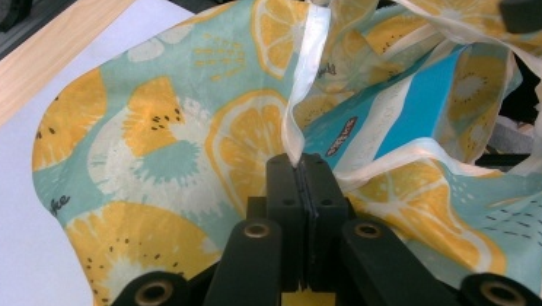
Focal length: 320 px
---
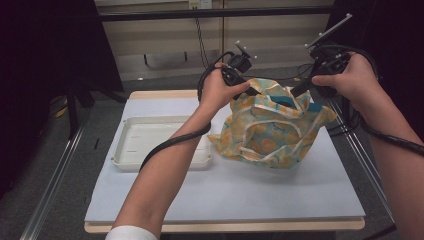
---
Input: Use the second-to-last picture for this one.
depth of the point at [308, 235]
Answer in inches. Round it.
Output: 3
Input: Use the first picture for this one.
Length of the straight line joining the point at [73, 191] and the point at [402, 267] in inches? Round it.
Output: 4
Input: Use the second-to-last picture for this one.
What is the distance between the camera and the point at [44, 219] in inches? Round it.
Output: 11
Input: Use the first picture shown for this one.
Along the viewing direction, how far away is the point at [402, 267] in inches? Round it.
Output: 2
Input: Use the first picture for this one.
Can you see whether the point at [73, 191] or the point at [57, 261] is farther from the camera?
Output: point at [57, 261]
